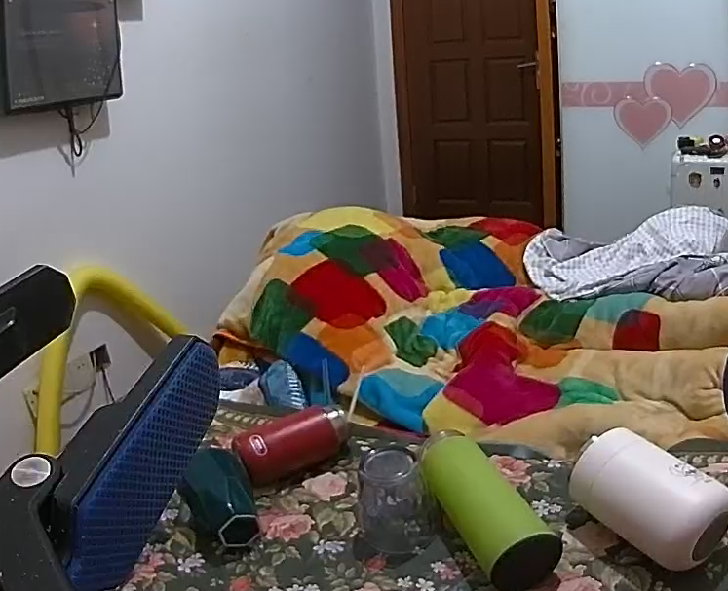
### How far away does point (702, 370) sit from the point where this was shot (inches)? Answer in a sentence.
The z-distance from the camera to point (702, 370) is 30.1 in.

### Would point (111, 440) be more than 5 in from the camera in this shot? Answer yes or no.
No

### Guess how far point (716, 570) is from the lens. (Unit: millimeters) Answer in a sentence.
The camera is separated from point (716, 570) by 409 mm.

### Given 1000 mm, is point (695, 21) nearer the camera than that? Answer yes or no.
No

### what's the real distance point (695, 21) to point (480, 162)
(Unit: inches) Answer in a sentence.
distance from point (695, 21) to point (480, 162) is roughly 54.8 in

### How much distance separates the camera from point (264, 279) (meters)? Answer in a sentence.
The distance from the camera to point (264, 279) is 1.201 m.

